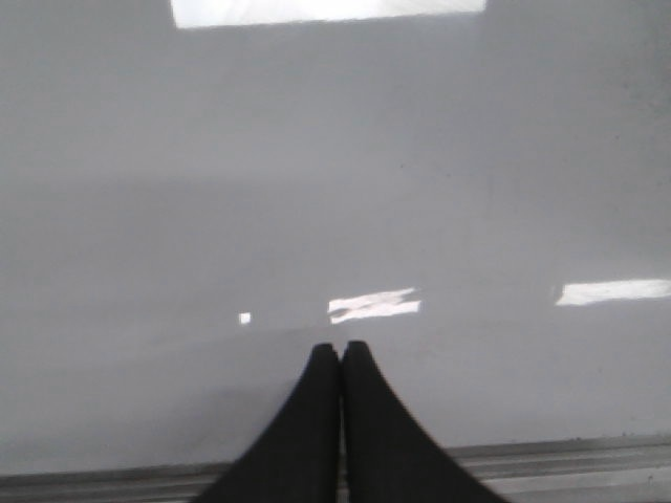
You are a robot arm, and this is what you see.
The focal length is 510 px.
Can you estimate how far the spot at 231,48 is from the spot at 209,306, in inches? ~3.2 inches.
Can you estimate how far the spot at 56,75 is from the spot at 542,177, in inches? ~6.1 inches.
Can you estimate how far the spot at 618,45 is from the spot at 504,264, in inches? ~3.2 inches.
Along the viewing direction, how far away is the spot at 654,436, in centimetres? ~16.3 centimetres.
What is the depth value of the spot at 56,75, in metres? ~0.159 metres.
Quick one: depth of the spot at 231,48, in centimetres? ~16.2 centimetres.
